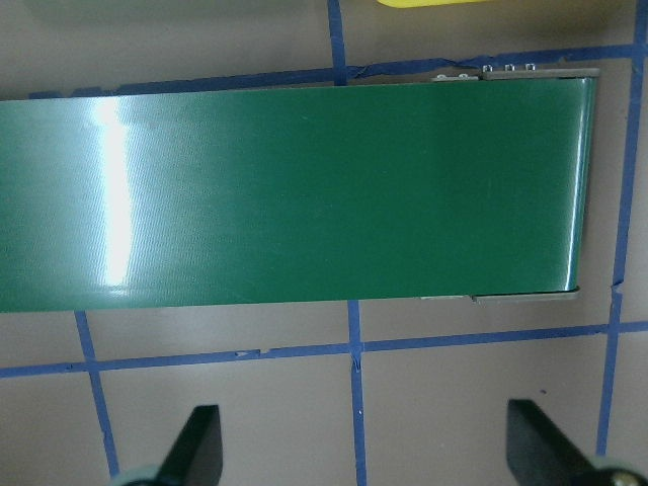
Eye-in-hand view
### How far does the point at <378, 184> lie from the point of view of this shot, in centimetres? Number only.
32.1

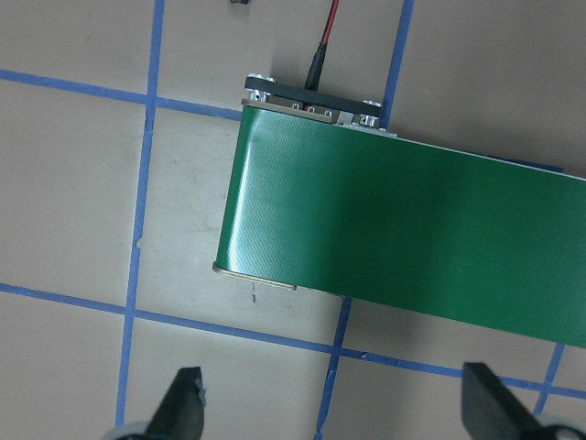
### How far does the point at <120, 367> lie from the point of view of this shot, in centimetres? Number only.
50.2

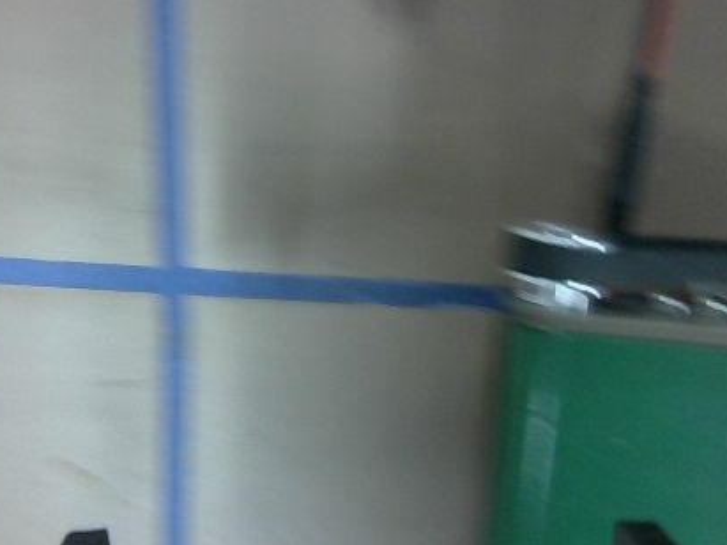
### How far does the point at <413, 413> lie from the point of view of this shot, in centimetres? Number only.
30.9

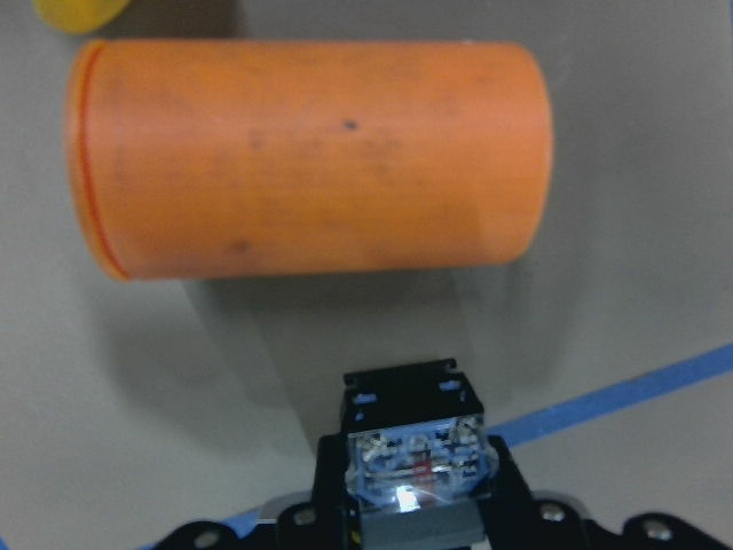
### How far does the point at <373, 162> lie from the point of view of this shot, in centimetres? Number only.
8.9

